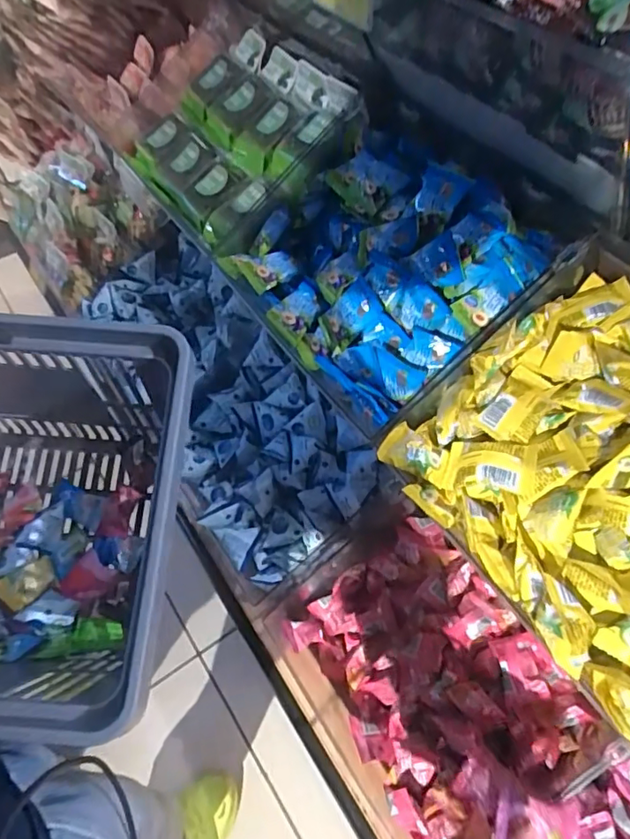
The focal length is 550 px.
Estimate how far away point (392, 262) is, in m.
0.480
